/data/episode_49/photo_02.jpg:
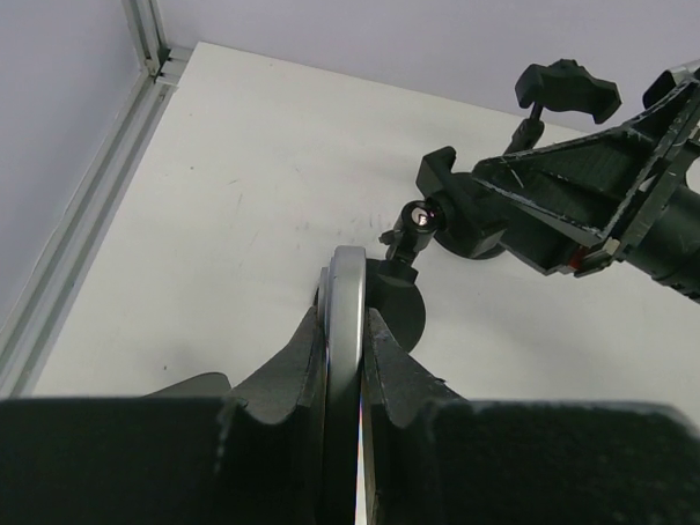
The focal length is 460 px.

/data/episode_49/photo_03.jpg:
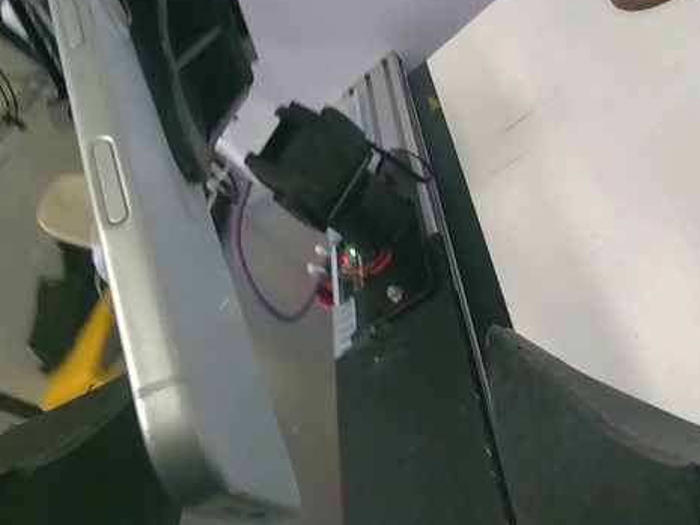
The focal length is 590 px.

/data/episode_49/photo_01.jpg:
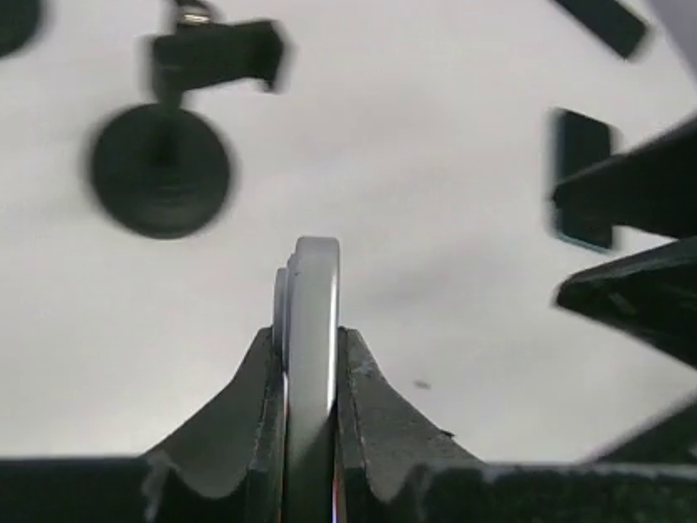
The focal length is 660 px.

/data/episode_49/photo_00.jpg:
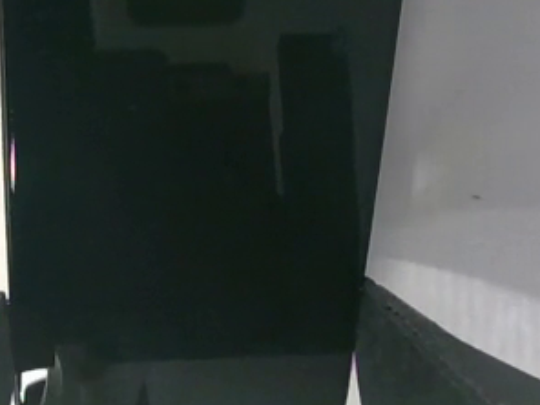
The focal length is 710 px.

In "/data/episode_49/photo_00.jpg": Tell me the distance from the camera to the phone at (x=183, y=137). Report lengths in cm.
13.2 centimeters, roughly.
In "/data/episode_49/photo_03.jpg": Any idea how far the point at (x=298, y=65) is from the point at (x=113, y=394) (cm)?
The distance is about 72.0 centimeters.
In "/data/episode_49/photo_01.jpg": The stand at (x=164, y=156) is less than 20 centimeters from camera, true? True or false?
false
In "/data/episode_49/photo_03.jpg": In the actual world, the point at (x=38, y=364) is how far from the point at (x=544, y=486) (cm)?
Somewhere around 282.1 centimeters.
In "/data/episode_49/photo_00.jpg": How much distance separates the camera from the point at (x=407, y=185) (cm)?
Depth: 15.7 centimeters.
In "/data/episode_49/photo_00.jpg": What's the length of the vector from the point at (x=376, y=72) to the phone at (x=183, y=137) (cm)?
Approximately 3.7 centimeters.
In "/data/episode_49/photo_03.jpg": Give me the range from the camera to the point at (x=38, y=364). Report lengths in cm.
Looks like 252.8 centimeters.
